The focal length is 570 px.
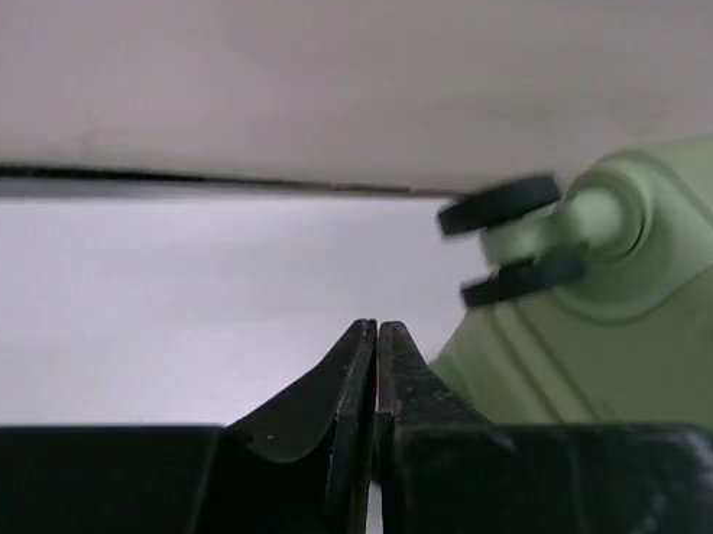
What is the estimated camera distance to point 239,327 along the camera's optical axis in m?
0.405

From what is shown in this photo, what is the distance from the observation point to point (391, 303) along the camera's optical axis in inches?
18.25

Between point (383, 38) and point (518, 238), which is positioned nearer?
point (518, 238)

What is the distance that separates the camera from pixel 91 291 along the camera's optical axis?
387 millimetres

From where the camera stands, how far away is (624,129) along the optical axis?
60.6cm

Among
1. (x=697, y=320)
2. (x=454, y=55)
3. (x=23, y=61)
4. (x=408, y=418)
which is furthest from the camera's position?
(x=454, y=55)

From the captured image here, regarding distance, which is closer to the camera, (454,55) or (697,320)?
(697,320)

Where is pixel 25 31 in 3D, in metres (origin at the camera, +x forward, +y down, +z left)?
(0.357, -0.143, 0.201)

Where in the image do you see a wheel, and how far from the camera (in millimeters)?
(499, 203), 237 millimeters

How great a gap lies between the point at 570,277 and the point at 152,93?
0.321 meters

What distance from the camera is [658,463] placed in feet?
0.102

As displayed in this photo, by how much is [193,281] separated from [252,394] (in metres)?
0.097

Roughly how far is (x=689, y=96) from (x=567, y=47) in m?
0.207

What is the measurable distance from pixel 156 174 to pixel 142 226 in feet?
0.194

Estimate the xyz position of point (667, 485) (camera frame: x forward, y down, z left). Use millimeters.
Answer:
(30, 12, -17)

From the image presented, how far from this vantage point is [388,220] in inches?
20.64

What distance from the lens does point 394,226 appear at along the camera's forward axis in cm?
52.2

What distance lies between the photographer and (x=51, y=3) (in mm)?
348
